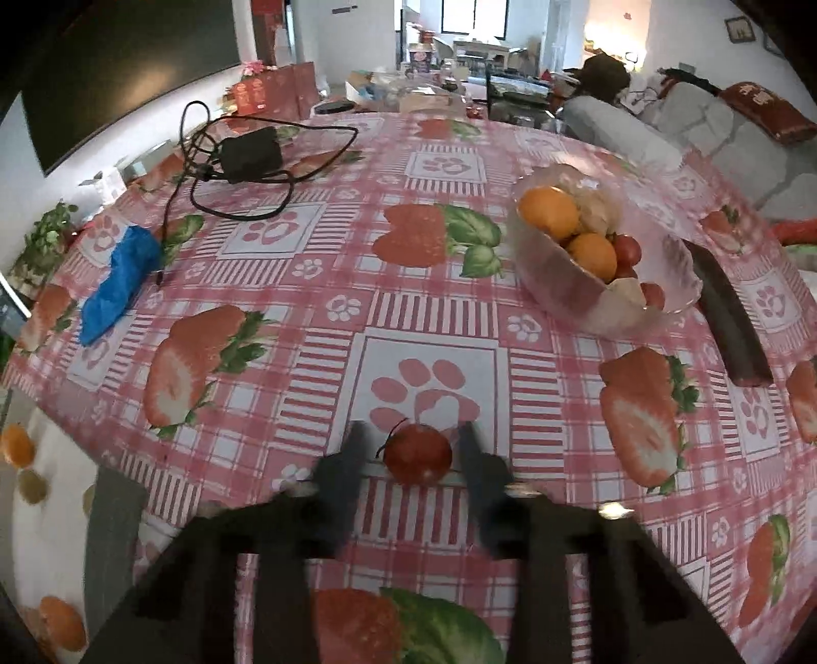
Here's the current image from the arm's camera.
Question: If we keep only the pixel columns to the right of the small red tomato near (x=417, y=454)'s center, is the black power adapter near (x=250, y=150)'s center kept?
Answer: no

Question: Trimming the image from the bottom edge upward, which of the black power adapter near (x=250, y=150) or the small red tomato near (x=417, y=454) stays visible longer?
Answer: the black power adapter

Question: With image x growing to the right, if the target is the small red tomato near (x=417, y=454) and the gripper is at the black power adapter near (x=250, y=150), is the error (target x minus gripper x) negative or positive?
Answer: positive

